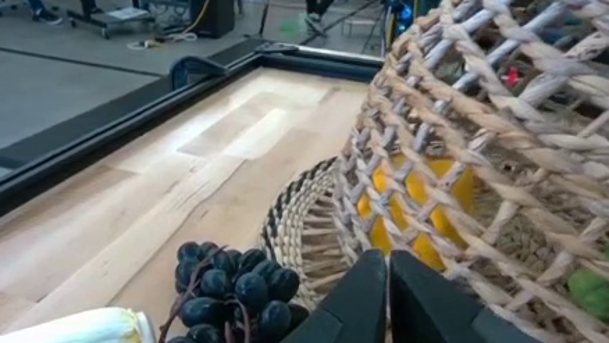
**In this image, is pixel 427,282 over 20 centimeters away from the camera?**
nope

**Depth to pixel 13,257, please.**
~22.3 centimeters

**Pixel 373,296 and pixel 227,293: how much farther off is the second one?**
~10.5 centimeters

